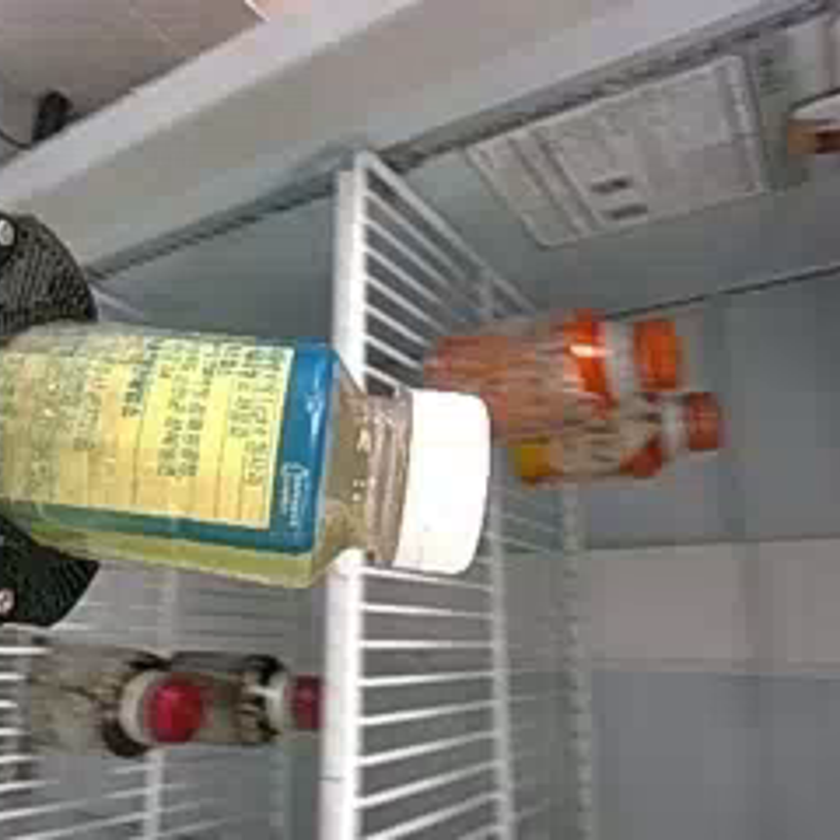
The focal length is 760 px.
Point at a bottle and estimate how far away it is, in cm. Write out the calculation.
Pixel: (183, 449)
Opposite edges: (83, 556), (104, 326)
Apparent size = √((104 − 83)² + (556 − 326)²) = 231 px
Actual size ≈ 4.7 cm
Depth = focal length × actual size ÷ apparent size = 760 × 4.7 ÷ 231 = 15.5 cm
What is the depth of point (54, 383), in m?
0.147
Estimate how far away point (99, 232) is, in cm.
52.7
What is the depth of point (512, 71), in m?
0.372
